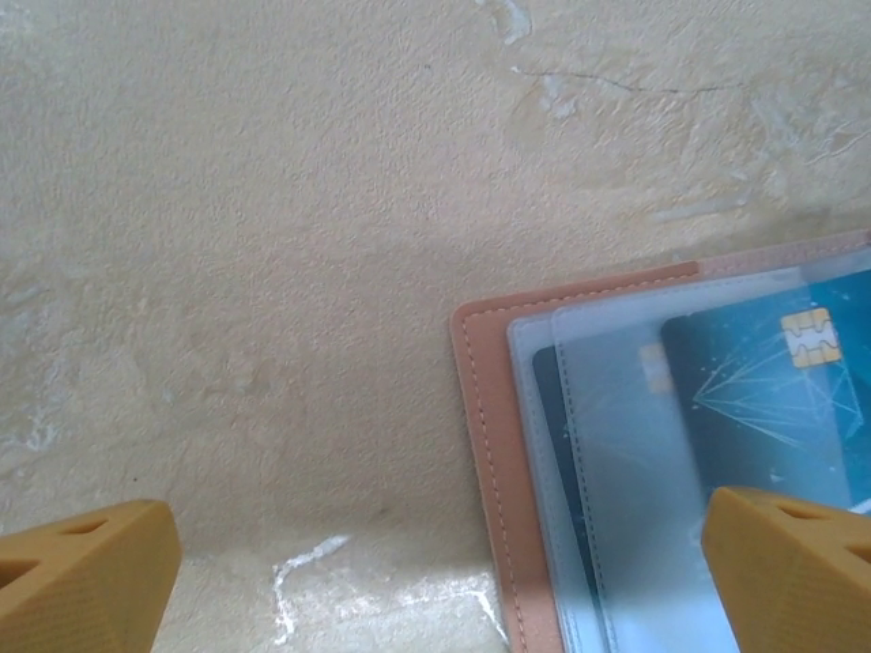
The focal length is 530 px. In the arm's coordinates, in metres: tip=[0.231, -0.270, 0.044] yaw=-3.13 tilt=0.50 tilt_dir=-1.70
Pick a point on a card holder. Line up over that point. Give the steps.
Card holder: pixel (483, 436)
Going straight down, the gripper lands at: (424, 476)
Offset right in the picture ≈ 0.014 m
Offset up in the picture ≈ 0.010 m
Picture right, in the arm's axes = (cos(yaw), sin(yaw)) = (cos(-3.13), sin(-3.13)) = (-1.000, -0.012)
Picture up, in the arm's axes = (-sin(yaw), cos(yaw)) = (0.012, -1.000)
Move = offset right · picture right + offset up · picture up = 0.014 · (-1.000, -0.012) + 0.010 · (0.012, -1.000) = (-0.014, -0.010) m
Target = tip + move = (0.231, -0.270) + (-0.014, -0.010) = (0.217, -0.280) m
Length of the move = √((-0.014)² + (-0.010)²) = 0.017 m
Already lined up (within 0.02 m)? 0.017 < 0.02, so yes
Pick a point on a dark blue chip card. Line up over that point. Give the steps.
Dark blue chip card: pixel (762, 395)
Going straight down, the gripper lands at: (424, 476)
Offset right in the picture ≈ 0.075 m
Offset up in the picture ≈ 0.019 m
Picture right, in the arm's axes = (cos(yaw), sin(yaw)) = (cos(-3.13), sin(-3.13)) = (-1.000, -0.012)
Picture up, in the arm's axes = (-sin(yaw), cos(yaw)) = (0.012, -1.000)
Move = offset right · picture right + offset up · picture up = 0.075 · (-1.000, -0.012) + 0.019 · (0.012, -1.000) = (-0.075, -0.020) m
Target = tip + move = (0.231, -0.270) + (-0.075, -0.020) = (0.156, -0.290) m
Length of the move = √((-0.075)² + (-0.020)²) = 0.078 m
Already lined up (within 0.02 m)? 0.078 ≥ 0.02, so no
